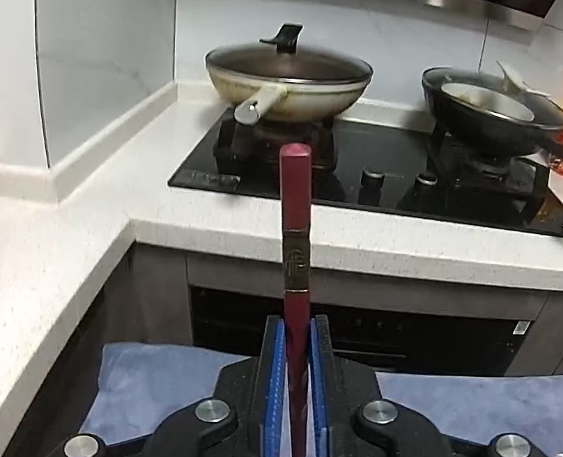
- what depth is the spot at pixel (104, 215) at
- 60.0 cm
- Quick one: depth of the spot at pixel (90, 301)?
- 49.3 cm
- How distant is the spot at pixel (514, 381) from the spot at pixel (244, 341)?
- 44.7 cm
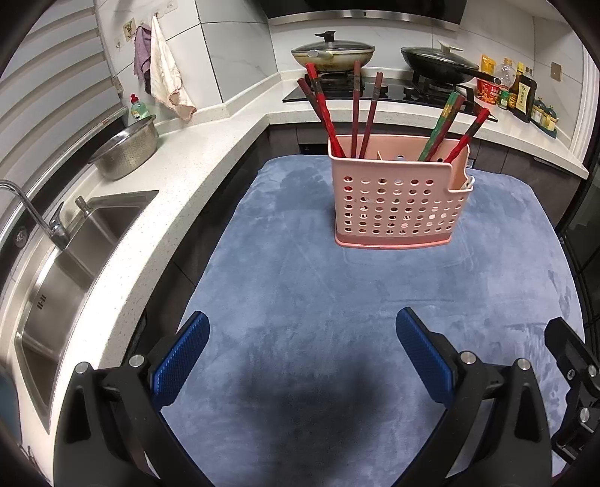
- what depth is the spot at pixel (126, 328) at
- 24.5 cm
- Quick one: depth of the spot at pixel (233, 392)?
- 22.7 cm
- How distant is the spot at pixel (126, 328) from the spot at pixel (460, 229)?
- 54.2 cm
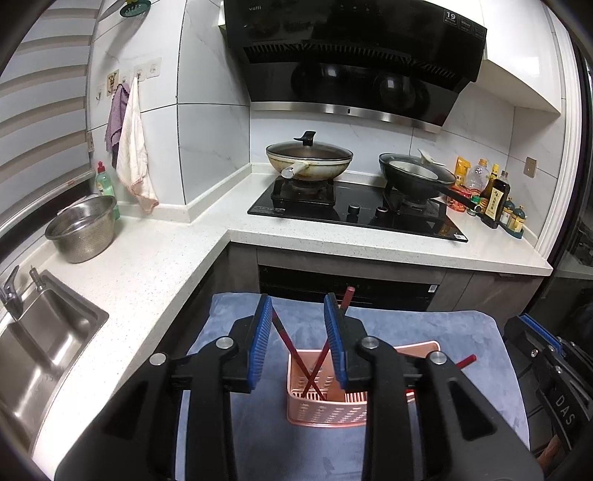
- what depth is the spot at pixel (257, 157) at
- 110.9 cm
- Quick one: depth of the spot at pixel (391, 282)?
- 65.5 cm
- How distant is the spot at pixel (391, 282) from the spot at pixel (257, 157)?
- 87.4 cm
